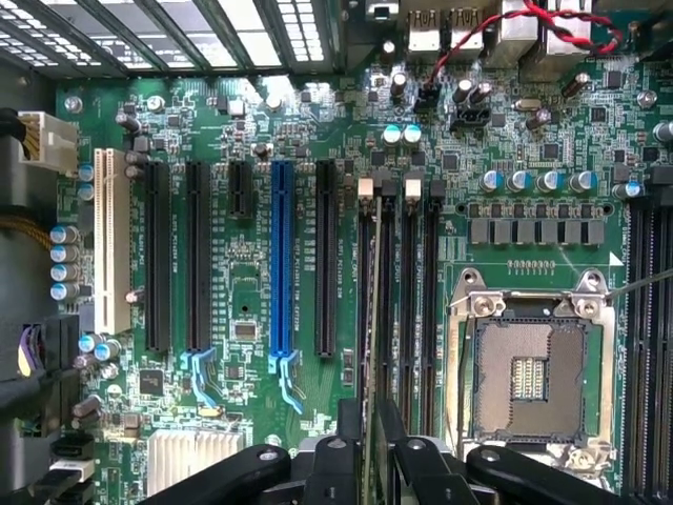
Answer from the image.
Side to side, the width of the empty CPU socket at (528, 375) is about 4.9 cm.
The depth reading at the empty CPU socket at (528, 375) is 19.3 cm.
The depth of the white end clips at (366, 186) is 17.8 cm.
